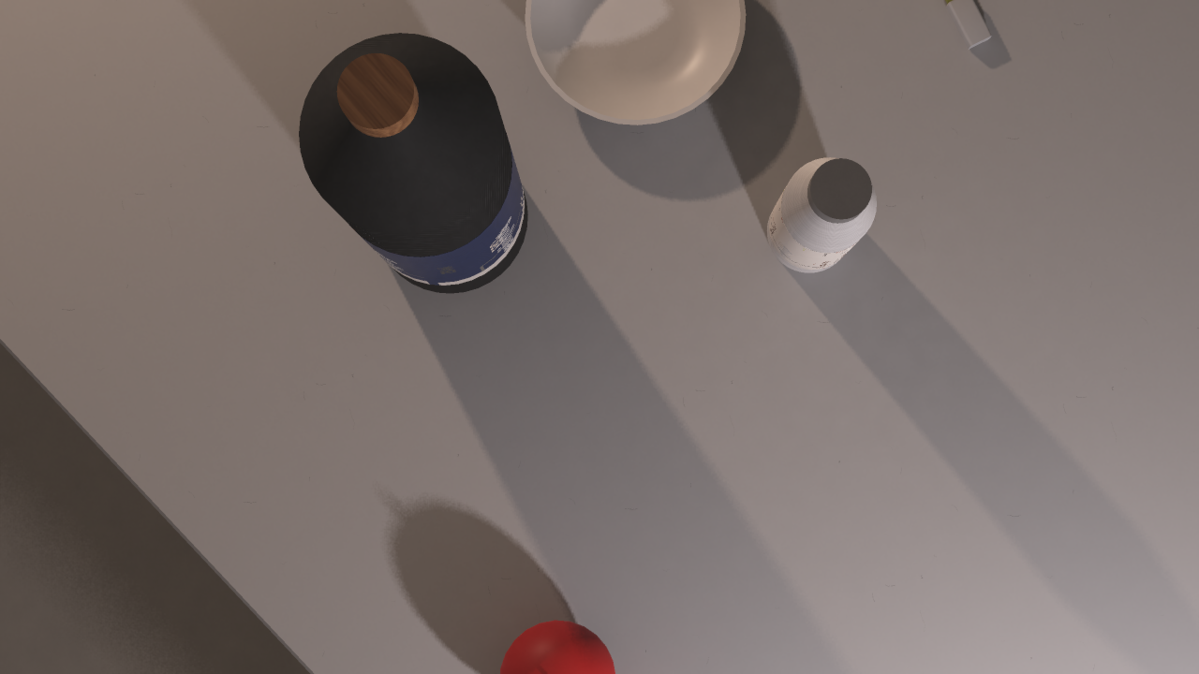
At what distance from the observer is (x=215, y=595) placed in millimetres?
1805

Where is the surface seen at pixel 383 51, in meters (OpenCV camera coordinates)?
(-0.090, -0.120, 0.727)

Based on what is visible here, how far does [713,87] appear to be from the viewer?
0.963 metres

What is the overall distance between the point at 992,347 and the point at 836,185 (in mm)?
187

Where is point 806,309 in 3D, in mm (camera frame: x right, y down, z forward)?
(117, -16, 978)

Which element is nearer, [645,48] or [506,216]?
[506,216]

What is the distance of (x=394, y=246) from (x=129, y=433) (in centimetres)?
26.4

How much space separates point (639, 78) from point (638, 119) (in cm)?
3.5

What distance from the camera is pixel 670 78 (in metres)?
0.985

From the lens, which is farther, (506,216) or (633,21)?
(633,21)

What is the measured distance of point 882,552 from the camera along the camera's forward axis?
3.168ft

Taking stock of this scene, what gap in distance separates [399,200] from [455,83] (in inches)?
2.14

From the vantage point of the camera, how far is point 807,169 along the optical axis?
87.6 cm

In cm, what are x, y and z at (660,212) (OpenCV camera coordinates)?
(3.5, -7.0, 98.3)

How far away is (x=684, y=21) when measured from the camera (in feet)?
3.243

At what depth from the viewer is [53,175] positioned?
0.988 m

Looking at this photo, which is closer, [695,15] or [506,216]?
[506,216]

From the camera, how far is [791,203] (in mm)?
876

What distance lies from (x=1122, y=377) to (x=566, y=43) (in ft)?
1.197

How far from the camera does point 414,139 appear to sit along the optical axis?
2.302 feet

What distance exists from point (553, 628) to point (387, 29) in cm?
35.2
